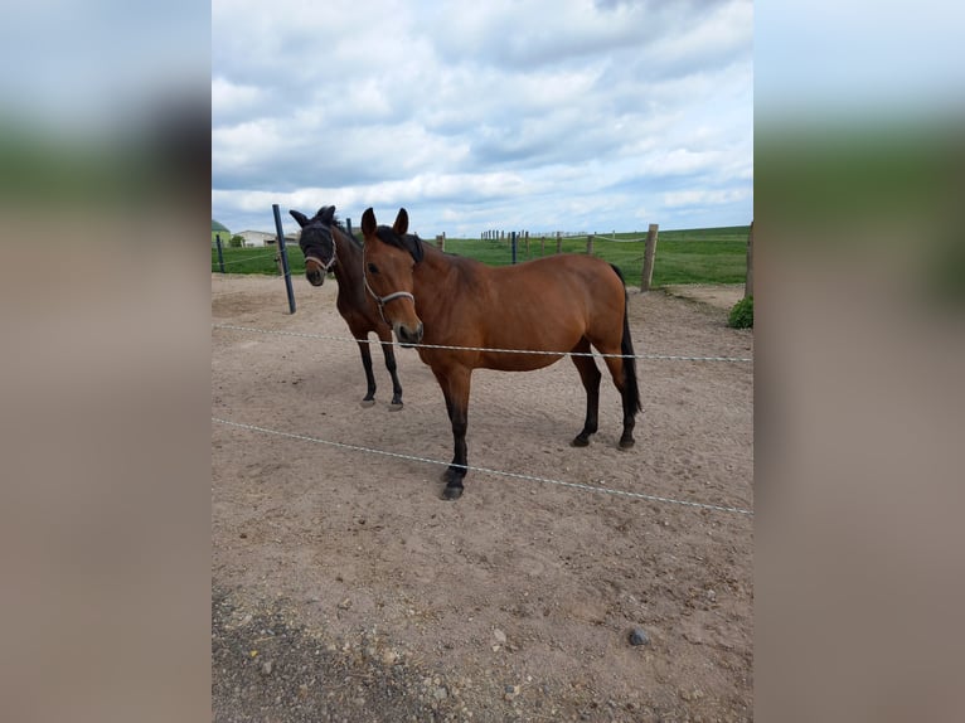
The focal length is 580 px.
Please tell me the depth of the brown horse located at (500,321) as seen from the camera. I need it in feet. No need to be exact. 13 ft
